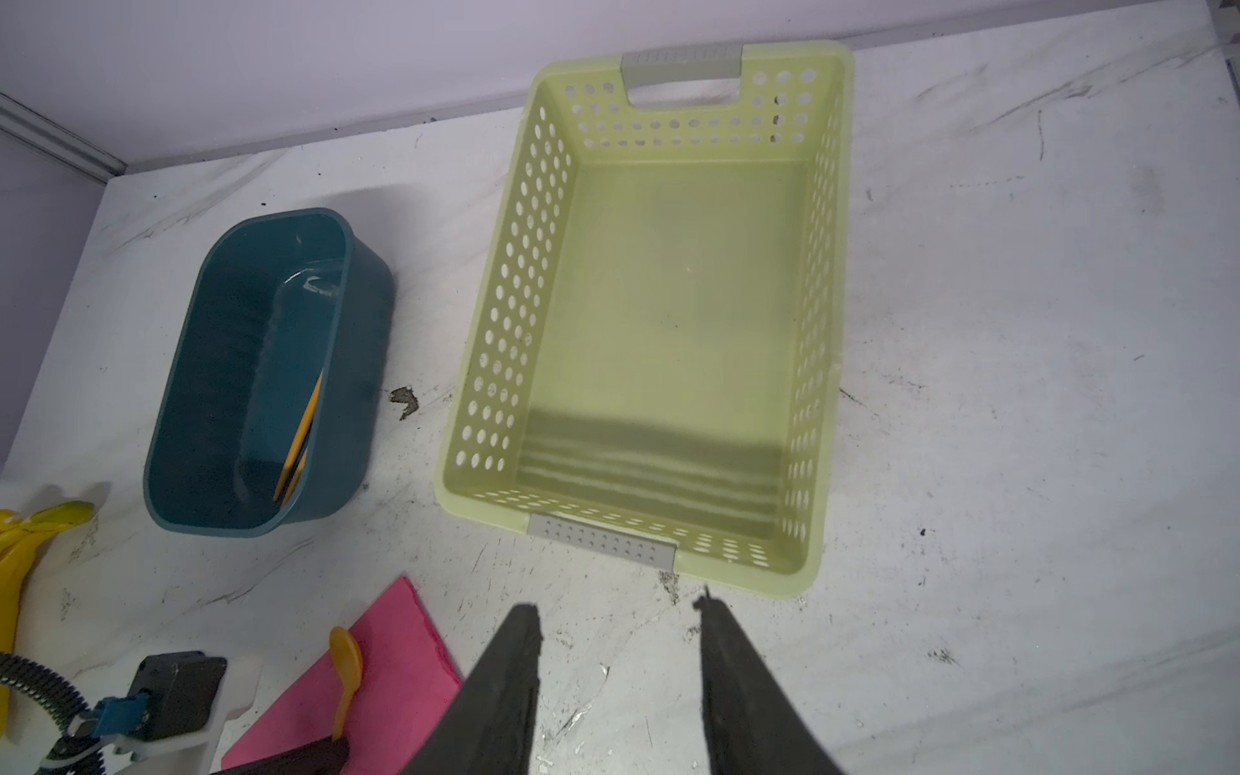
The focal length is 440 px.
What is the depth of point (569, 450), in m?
0.324
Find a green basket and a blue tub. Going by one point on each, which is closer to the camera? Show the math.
Green basket: at (639, 437), depth ~ 31.4 cm
Blue tub: at (294, 292), depth ~ 43.0 cm
Depths: 31.4 < 43.0
Answer: green basket
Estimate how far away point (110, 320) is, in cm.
50.4
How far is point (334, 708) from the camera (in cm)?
32.2
